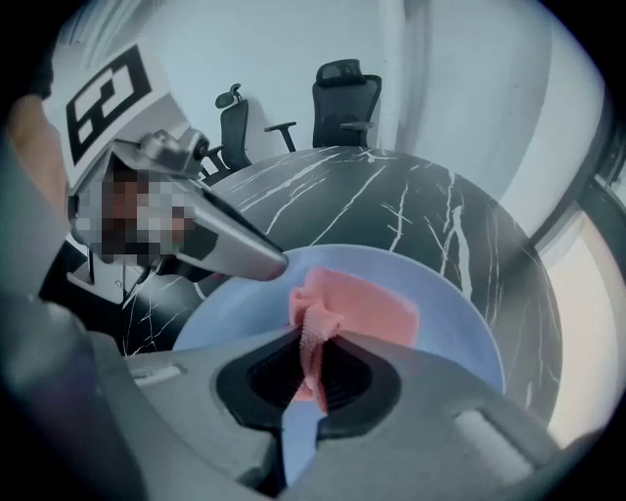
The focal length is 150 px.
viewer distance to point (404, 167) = 11.1 in
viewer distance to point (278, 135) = 42.6 in
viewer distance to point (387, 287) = 4.8 in
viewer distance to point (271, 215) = 8.4 in
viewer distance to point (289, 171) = 12.2 in
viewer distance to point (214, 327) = 3.9 in
